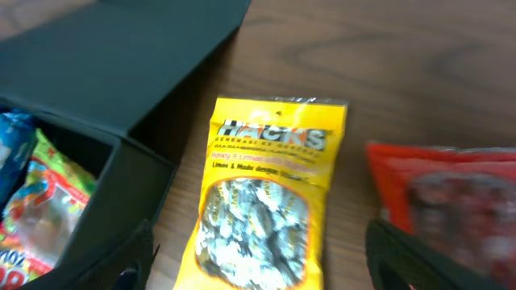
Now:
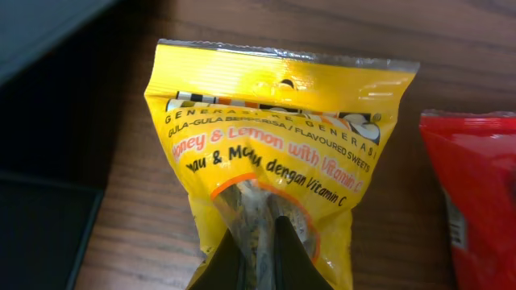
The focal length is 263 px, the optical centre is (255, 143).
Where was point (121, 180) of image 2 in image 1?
[188, 162]
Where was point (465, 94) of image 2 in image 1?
[413, 133]
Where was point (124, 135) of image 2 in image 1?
[192, 136]
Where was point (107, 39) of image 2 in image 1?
[188, 77]
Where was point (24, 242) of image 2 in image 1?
[143, 184]
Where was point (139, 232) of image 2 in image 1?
[194, 193]
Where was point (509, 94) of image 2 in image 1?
[444, 136]
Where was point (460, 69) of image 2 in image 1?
[413, 116]
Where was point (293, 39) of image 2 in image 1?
[303, 86]
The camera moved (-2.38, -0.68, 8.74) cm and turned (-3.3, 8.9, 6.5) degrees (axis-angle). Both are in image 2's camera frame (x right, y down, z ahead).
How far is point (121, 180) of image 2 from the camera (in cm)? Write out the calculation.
In image 1: (188, 162)
Lens distortion: small
Without the rotation = (188, 162) rotated by (3.3, -8.9, -6.5) degrees = (145, 158)
Shift in x = 145 - 121 = 24 px
Pixels from centre = 145 - 255 = -110 px
Depth = (focal length * move right - pixels from centre * move ahead) / shift = (263 * (-2.38) - (-110) * 8.74) / 24 = (-625.94 - (-961.4)) / 24 = 335.46 / 24 = 14.0 cm
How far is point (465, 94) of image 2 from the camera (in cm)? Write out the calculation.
In image 1: (413, 133)
Lens distortion: small
Without the rotation = (413, 133) rotated by (3.3, -8.9, -6.5) degrees = (360, 105)
Shift in x = 360 - 465 = -105 px
Pixels from centre = 360 - 255 = 105 px
Depth = (focal length * move right - pixels from centre * move ahead) / shift = (263 * (-2.38) - 105 * 8.74) / (-105) = (-625.94 - 917.7) / (-105) = -1543.64 / (-105) = 14.7 cm
